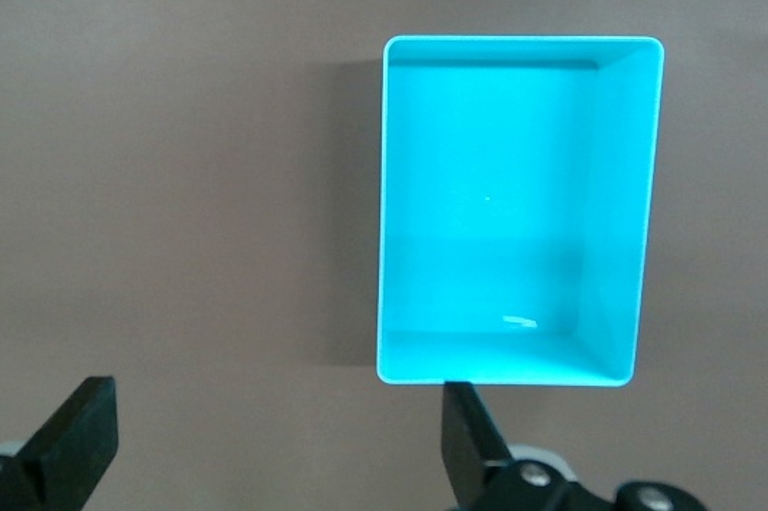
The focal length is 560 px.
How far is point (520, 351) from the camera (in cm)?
57.8
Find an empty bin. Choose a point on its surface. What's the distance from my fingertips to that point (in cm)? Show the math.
Where the fingertips would meet: at (285, 392), depth ~ 16.4 cm
Empty bin: at (512, 209), depth ~ 59.8 cm
Forward = object depth - fingertip depth = 59.8 - 16.4 = 43.4 cm
Right of the fingertips ~ 21.5 cm
Down from the fingertips ~ -3.8 cm
Total distance = sqrt(forward**2 + right**2 + down**2) = sqrt(43.4**2 + 21.5**2 + (-3.8)**2) = 48.6 cm
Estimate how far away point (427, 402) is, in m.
0.63
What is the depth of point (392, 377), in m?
0.53
